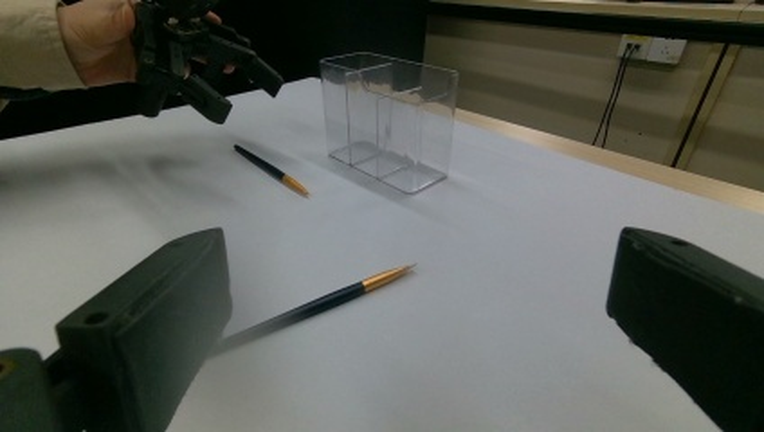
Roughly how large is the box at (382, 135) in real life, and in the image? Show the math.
Real size ≈ 12.0 cm
Edge pixels: (379, 178), (390, 58)
Size in the image = √((390 - 379)² + (178 - 58)²) = 121 px
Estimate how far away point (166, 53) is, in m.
0.326
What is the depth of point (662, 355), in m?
0.079
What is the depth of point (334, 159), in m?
0.421
